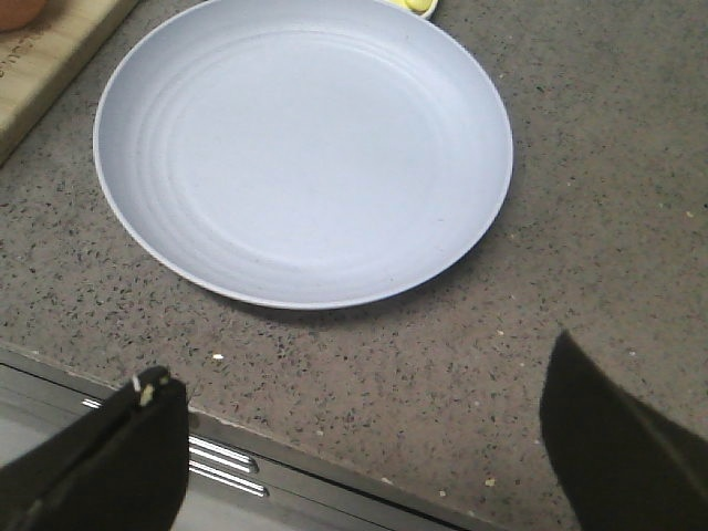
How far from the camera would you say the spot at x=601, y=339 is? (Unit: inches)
11.3in
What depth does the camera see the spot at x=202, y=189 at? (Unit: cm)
30.9cm
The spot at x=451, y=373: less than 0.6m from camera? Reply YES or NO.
YES
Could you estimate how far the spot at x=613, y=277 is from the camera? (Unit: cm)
30.6cm
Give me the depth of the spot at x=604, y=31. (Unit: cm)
41.1cm
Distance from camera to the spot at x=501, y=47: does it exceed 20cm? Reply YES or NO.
YES
